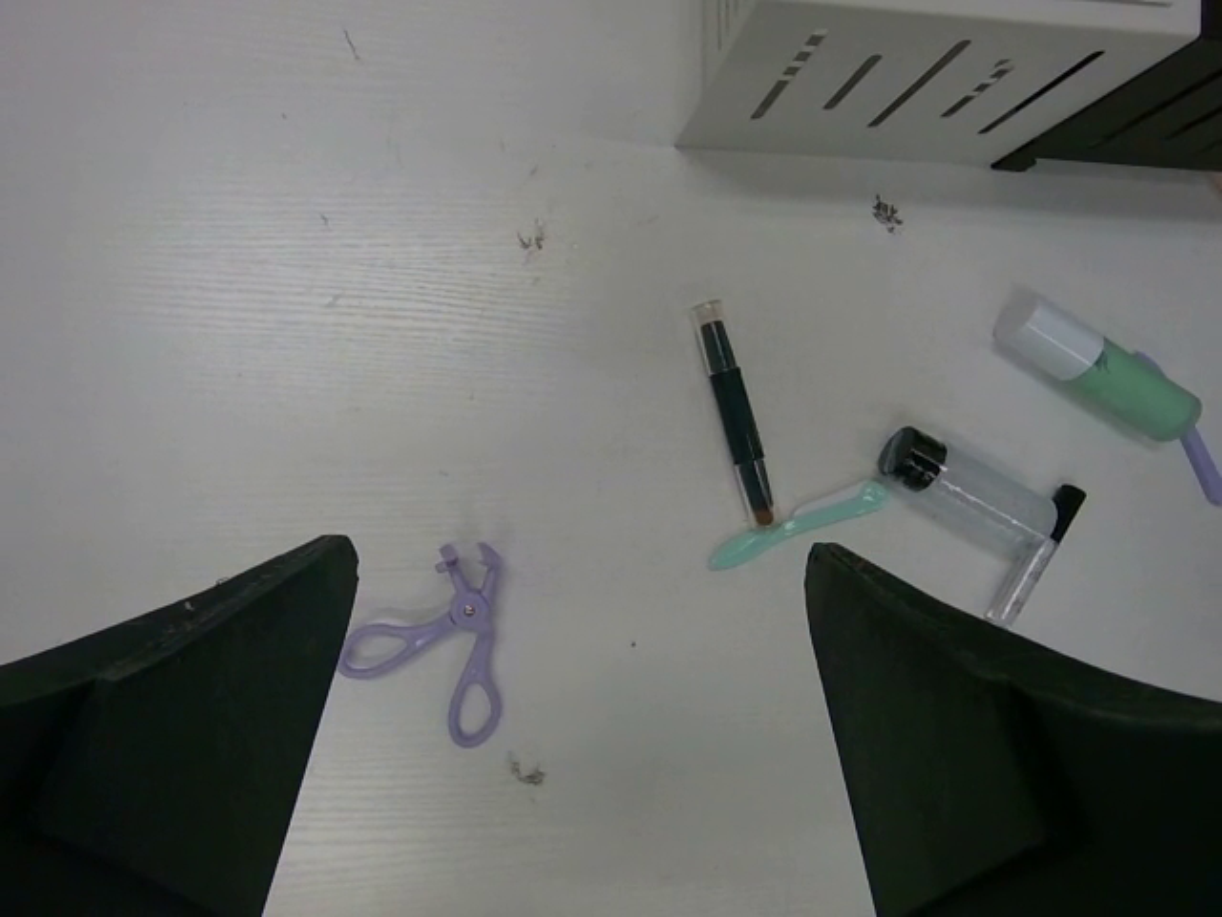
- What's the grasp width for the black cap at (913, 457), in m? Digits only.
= 0.031
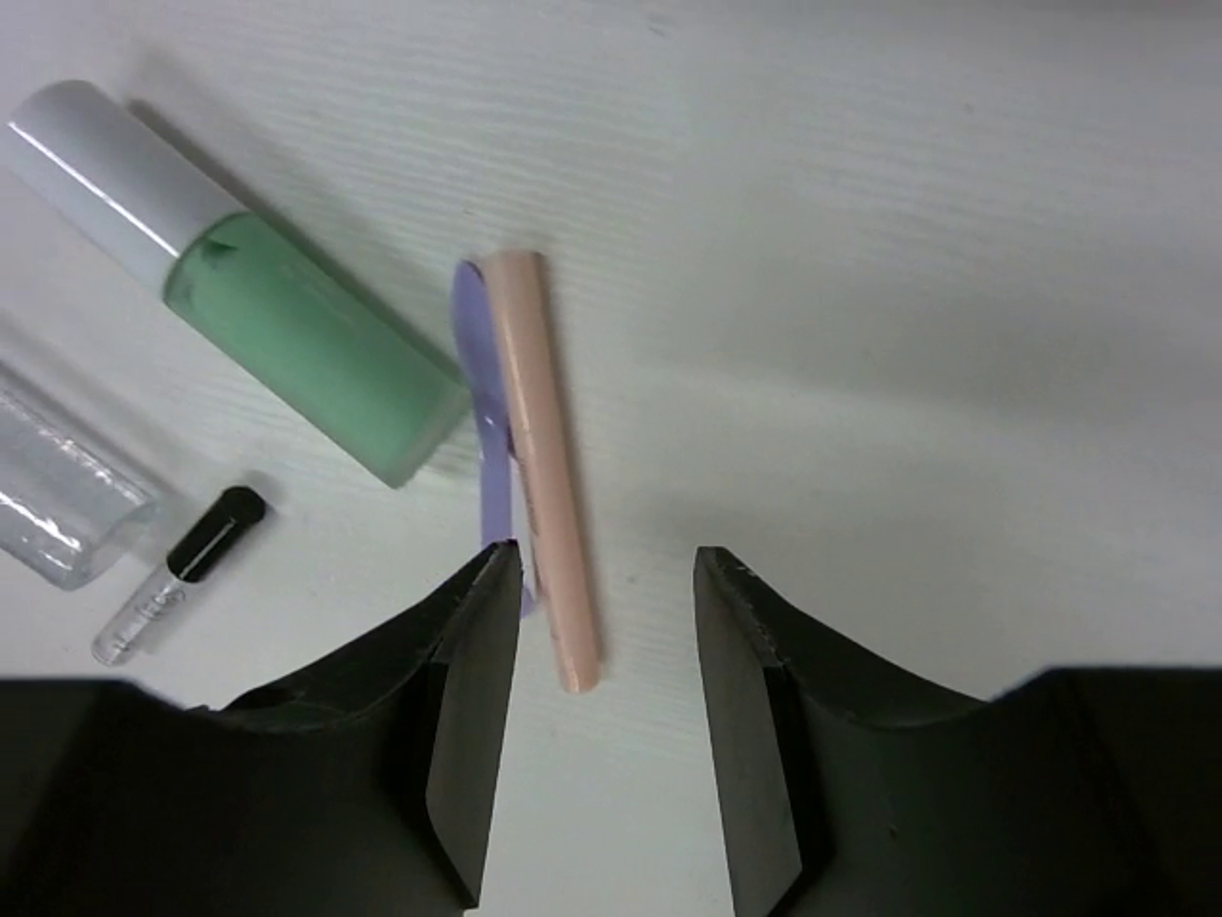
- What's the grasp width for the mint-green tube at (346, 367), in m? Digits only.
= 0.030
